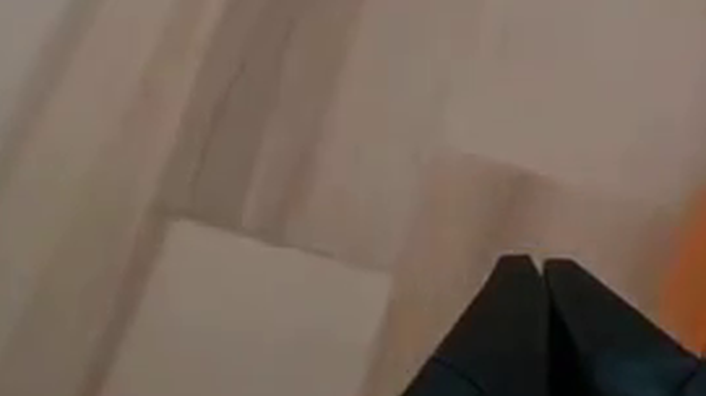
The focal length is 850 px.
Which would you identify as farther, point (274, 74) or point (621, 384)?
point (274, 74)

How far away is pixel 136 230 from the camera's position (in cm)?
15.7

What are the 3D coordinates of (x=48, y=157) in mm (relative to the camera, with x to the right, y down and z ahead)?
(-54, -8, 160)

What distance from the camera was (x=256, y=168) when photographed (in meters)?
0.158

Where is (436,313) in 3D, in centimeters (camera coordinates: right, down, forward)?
(1.5, 2.0, 15.1)

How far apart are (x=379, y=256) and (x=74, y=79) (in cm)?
6.5

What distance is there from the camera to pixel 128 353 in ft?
0.499

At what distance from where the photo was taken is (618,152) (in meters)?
0.155

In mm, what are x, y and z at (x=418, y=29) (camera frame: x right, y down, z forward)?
(13, -33, 163)

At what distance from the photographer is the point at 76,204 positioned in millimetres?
158

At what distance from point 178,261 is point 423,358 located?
4.6cm

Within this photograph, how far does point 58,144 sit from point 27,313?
0.099ft

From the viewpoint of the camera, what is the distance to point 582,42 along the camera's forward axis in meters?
0.161

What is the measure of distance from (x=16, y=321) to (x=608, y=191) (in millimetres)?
107

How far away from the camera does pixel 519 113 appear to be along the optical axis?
0.158m

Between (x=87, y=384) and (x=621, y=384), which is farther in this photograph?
(x=87, y=384)

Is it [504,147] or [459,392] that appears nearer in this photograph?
[459,392]

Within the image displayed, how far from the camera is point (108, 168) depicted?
0.523 ft

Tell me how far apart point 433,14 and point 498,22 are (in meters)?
0.013

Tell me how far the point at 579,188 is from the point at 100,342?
89 millimetres

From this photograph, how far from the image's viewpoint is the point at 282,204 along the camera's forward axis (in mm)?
156
